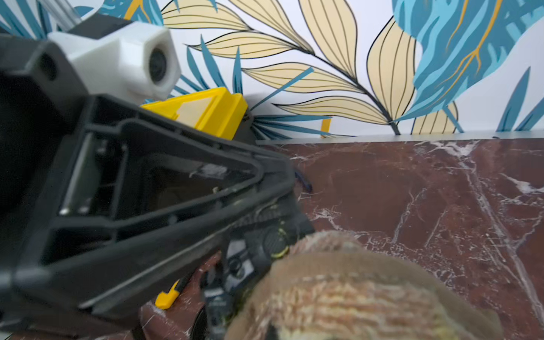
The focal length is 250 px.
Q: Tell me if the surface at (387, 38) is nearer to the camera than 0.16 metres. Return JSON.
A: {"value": false}
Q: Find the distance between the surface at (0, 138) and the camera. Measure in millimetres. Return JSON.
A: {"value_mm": 74}
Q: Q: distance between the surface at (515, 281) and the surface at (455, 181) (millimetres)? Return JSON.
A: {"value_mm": 146}
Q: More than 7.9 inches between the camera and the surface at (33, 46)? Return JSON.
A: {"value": false}
